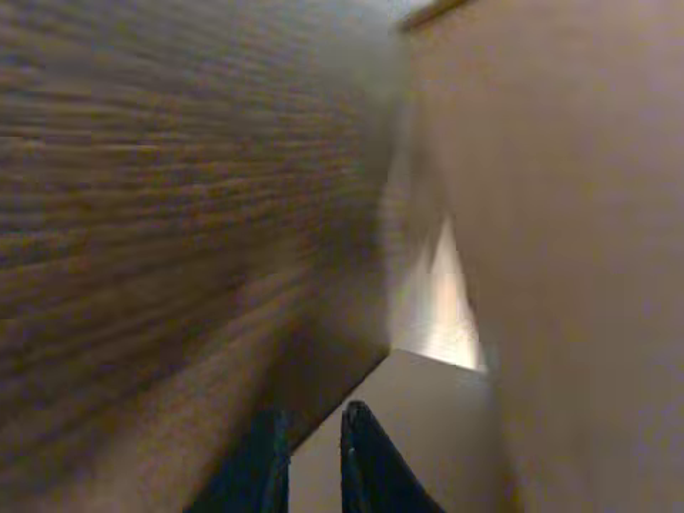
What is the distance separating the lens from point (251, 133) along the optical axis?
11.8cm

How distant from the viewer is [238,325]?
4.99 inches

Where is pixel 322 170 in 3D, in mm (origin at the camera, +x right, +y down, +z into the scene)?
(-7, -29, 155)

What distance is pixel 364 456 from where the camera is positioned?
69 millimetres

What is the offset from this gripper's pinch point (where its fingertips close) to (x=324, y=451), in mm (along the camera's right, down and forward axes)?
(-1, 38, 76)

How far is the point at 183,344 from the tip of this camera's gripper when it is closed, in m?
0.037

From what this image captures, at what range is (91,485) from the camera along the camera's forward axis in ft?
0.300

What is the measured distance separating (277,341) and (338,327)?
0.156 ft

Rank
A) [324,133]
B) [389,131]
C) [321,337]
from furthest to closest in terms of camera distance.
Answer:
1. [389,131]
2. [321,337]
3. [324,133]

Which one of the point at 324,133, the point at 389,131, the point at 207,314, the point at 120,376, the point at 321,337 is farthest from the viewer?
the point at 389,131

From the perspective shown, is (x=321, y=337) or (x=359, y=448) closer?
(x=359, y=448)

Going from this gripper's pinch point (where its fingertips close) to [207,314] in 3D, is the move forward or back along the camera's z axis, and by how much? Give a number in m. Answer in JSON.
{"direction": "forward", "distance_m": 0.019}

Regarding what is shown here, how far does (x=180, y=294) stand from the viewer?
0.104 meters

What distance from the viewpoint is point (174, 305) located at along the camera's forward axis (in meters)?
0.104

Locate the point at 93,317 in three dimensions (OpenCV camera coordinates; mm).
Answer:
(-47, 11, 85)

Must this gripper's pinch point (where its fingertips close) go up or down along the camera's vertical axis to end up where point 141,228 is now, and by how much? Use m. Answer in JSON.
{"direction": "up", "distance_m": 0.040}

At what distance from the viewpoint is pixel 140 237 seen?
3.62 inches

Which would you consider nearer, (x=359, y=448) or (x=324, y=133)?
(x=359, y=448)

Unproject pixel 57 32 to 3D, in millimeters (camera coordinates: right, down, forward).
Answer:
(-45, -35, 70)

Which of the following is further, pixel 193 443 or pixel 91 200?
pixel 193 443

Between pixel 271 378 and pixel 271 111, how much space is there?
0.268 ft

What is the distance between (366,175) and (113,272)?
0.405 ft

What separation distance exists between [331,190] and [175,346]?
8.1cm

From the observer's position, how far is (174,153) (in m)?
0.096

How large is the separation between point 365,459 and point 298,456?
0.111 metres

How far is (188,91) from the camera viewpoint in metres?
0.097
